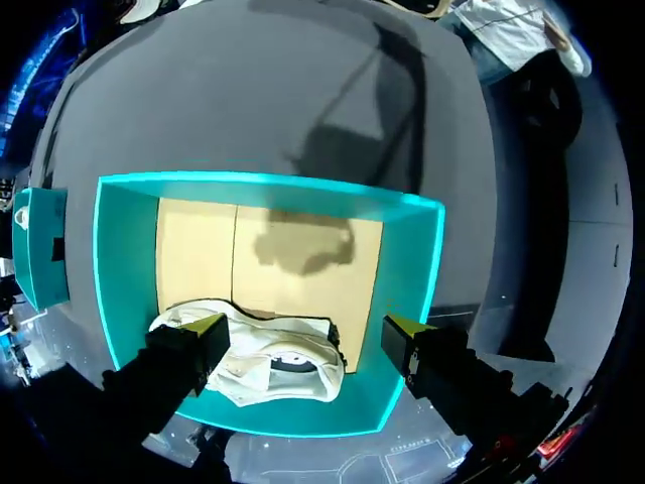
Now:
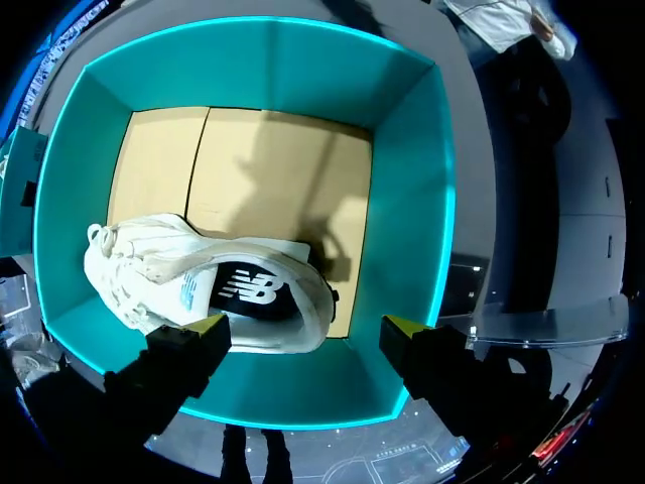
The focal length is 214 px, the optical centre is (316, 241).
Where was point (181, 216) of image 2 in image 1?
[229, 301]
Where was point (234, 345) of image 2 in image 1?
[284, 393]
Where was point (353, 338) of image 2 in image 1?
[359, 374]
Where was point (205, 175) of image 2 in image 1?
[244, 268]
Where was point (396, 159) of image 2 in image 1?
[396, 268]
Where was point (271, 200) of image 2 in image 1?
[300, 288]
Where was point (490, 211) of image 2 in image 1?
[485, 263]
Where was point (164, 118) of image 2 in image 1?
[194, 209]
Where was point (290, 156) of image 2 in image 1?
[313, 252]
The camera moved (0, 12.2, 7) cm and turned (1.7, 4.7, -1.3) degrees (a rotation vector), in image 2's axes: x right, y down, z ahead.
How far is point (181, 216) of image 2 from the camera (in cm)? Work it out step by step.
Same point in image 1: (229, 301)
Lens distortion: too large to triangulate
Estimated depth ~ 21.0 cm
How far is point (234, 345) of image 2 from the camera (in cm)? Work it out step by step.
Same point in image 1: (284, 393)
Lens distortion: too large to triangulate
Estimated depth ~ 14.1 cm
